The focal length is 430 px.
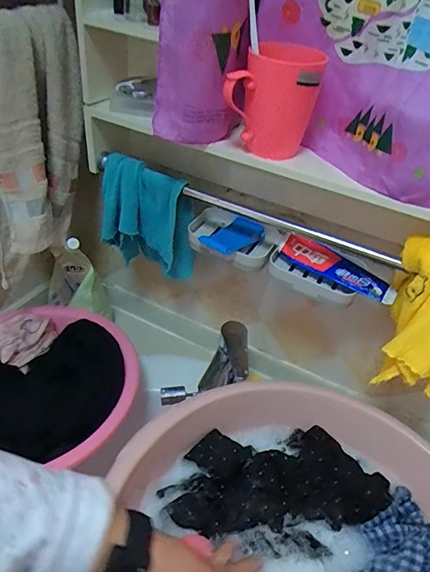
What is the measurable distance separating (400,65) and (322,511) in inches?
19.75

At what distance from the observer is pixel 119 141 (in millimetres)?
624

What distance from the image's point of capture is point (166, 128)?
0.51 metres

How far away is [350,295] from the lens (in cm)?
56.4

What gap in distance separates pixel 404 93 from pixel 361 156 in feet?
0.26

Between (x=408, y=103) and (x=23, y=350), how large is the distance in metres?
0.64

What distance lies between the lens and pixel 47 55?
52.5 cm

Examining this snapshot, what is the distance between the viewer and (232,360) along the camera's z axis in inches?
27.47

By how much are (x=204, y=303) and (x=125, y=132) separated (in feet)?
1.19

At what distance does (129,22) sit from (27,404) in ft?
1.84

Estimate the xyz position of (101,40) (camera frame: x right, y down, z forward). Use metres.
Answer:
(-0.132, -0.286, 0.497)

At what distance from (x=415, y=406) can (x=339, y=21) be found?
59.8 cm

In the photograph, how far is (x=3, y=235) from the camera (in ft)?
2.06

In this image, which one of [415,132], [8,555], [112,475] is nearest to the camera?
[8,555]

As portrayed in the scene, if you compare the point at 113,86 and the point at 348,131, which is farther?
the point at 113,86

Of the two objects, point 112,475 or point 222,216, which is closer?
point 112,475

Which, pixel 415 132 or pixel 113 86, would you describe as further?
pixel 113 86

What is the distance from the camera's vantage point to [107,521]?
32.9 centimetres

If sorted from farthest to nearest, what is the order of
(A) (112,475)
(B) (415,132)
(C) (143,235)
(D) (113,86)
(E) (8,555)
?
(C) (143,235), (D) (113,86), (A) (112,475), (B) (415,132), (E) (8,555)

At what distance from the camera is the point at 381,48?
461 millimetres

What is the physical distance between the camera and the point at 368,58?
1.550ft

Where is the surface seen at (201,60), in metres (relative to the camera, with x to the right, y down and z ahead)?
(-0.015, -0.243, 0.459)

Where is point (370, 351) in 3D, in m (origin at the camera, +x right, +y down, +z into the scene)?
(0.260, 0.110, 0.714)
